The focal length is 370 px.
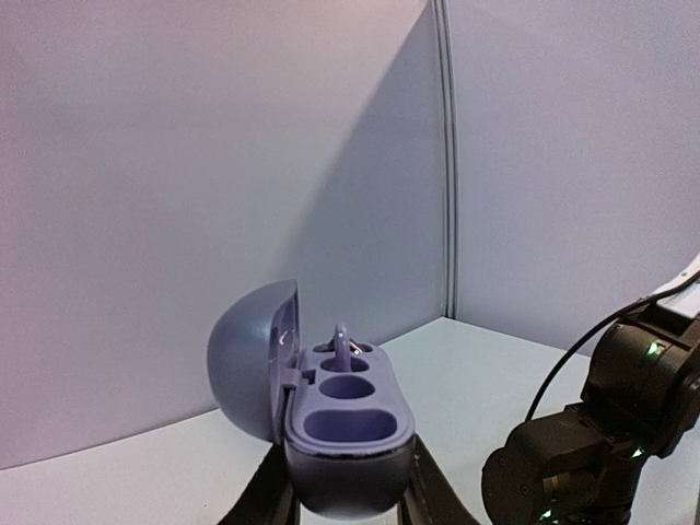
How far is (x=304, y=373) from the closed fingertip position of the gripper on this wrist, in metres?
0.025

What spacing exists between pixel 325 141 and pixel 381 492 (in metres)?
0.677

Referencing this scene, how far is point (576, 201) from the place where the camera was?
2.352ft

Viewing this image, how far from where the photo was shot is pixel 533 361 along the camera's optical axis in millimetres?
705

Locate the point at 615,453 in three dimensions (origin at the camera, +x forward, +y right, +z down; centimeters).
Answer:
(15.7, 15.6, 11.4)

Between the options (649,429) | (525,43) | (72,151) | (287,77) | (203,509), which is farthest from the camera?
(525,43)

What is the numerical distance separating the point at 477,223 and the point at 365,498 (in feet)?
3.093

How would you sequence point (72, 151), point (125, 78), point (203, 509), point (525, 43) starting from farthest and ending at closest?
point (525, 43) > point (125, 78) > point (72, 151) > point (203, 509)

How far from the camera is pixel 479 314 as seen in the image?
973mm

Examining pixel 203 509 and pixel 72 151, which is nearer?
pixel 203 509

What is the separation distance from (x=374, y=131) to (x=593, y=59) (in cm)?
52.6

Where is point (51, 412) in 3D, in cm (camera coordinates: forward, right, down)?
(41.4, -45.4, 24.0)

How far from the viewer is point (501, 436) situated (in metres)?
0.489

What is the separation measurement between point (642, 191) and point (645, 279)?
18.4 centimetres

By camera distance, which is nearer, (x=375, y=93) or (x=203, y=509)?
(x=203, y=509)

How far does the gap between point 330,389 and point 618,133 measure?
2.717 ft

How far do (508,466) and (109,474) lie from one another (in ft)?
1.737

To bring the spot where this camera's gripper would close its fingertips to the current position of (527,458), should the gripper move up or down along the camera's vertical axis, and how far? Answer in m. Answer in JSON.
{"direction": "down", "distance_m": 0.060}

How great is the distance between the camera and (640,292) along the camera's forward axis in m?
0.626

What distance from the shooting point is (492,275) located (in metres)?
0.923

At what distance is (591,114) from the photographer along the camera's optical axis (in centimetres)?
64.7

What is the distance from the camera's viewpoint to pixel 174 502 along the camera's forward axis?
375 mm

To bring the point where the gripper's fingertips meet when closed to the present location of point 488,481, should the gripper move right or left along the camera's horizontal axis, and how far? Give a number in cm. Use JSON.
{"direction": "right", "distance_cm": 9.1}

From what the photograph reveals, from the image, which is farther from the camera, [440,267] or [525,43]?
[440,267]

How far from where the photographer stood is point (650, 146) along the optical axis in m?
0.561

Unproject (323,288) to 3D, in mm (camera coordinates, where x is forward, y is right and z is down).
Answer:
(732, -47, 61)

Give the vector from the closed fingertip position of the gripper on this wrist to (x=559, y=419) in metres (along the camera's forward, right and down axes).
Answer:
(0.097, 0.131, 0.048)
